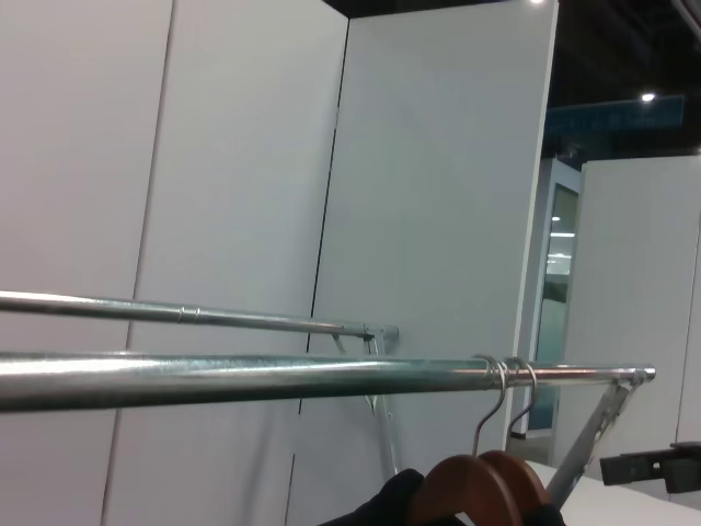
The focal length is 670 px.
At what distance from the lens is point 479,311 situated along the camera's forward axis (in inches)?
43.18

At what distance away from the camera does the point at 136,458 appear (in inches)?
38.98

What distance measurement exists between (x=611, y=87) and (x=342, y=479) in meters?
4.544

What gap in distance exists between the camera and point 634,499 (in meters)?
1.942

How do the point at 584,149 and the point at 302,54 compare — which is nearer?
the point at 302,54

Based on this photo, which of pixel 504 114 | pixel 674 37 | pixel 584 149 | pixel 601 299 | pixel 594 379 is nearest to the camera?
pixel 594 379

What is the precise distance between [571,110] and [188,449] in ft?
15.946

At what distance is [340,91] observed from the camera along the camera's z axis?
1289mm

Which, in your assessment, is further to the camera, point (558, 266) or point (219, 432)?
point (558, 266)

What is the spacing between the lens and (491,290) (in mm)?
1088

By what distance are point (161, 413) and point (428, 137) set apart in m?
0.636

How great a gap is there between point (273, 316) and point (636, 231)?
1700 millimetres

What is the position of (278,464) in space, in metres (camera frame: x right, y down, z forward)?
(-0.130, 0.357, 1.241)

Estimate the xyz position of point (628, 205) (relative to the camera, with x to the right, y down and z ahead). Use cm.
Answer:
(94.8, -22.3, 229.7)

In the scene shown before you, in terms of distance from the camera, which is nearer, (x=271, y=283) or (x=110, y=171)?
(x=110, y=171)

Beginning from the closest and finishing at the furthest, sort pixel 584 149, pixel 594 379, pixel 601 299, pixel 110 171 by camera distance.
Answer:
1. pixel 594 379
2. pixel 110 171
3. pixel 601 299
4. pixel 584 149

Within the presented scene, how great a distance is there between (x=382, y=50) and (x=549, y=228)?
4.734 m

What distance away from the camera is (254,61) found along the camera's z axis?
1108mm

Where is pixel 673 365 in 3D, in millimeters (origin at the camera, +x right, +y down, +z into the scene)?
(1031, 301, 2157)

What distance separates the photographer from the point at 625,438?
88.08 inches

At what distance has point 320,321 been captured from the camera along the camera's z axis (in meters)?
1.036

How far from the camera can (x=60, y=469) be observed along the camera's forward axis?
2.951 ft

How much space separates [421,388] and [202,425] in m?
0.694
